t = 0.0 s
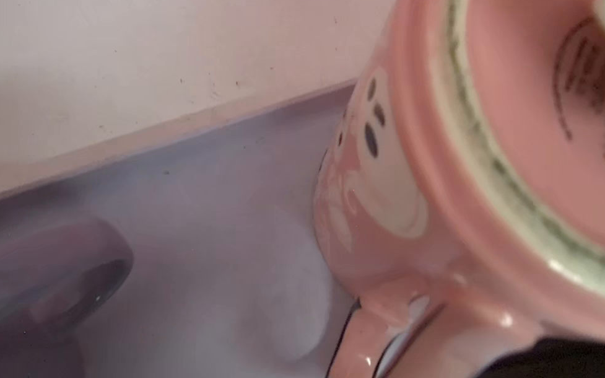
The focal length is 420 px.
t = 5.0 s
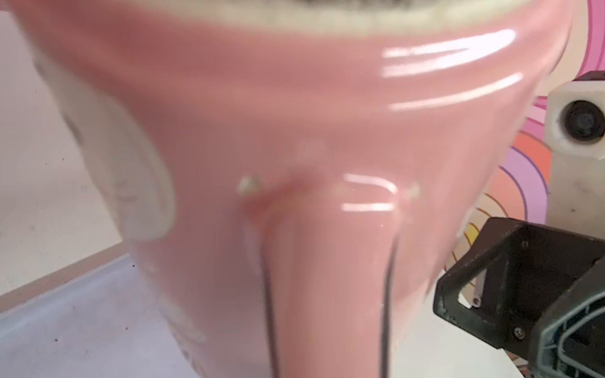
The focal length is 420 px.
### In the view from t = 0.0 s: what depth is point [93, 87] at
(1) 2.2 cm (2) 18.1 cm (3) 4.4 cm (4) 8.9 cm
(2) 18.1 cm

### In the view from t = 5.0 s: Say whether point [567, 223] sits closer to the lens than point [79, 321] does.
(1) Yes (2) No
(1) Yes

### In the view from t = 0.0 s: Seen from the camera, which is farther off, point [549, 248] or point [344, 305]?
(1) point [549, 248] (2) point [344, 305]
(2) point [344, 305]

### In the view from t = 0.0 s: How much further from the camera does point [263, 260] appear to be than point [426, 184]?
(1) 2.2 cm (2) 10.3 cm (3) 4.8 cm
(2) 10.3 cm

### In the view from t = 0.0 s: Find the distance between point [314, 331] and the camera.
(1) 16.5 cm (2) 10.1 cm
(1) 16.5 cm

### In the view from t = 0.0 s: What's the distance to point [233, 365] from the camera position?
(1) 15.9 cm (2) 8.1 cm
(1) 15.9 cm

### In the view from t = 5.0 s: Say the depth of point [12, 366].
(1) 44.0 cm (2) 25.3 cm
(2) 25.3 cm

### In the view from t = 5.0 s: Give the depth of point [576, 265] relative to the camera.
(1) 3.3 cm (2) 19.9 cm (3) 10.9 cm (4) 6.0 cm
(2) 19.9 cm

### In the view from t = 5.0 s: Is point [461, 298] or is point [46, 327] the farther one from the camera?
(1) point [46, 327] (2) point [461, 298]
(1) point [46, 327]

